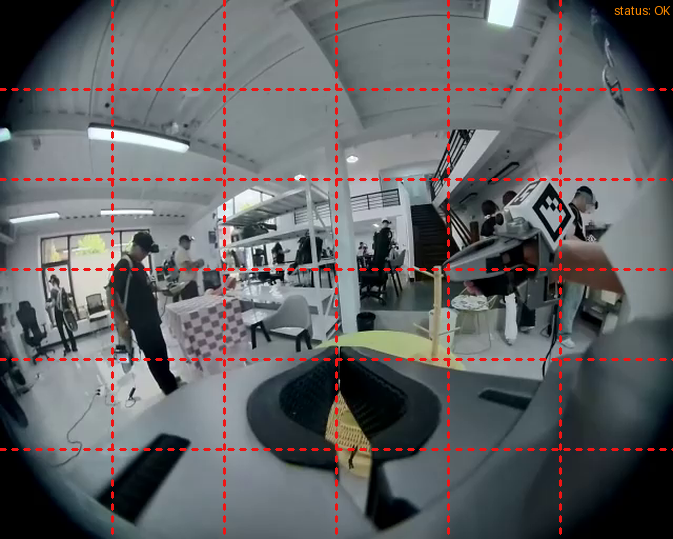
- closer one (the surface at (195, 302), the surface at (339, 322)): the surface at (195, 302)
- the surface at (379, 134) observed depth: 1.69 metres
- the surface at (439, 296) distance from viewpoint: 0.43 metres
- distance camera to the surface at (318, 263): 1.66 metres
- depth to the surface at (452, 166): 3.56 metres
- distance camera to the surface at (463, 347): 1.34 metres
